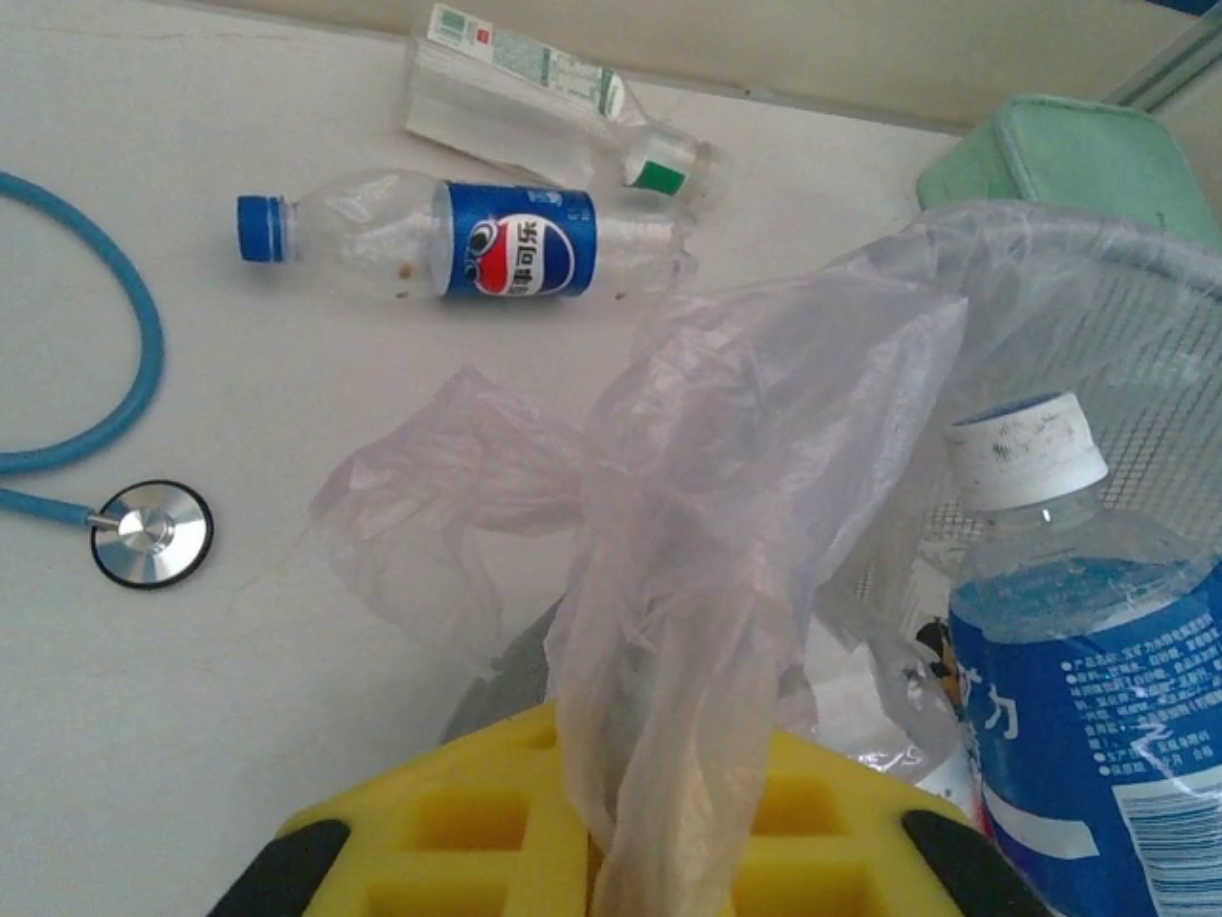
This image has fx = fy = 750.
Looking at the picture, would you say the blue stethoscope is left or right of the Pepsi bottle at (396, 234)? left
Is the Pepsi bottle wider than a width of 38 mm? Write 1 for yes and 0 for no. 1
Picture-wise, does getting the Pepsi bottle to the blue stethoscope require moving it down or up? down
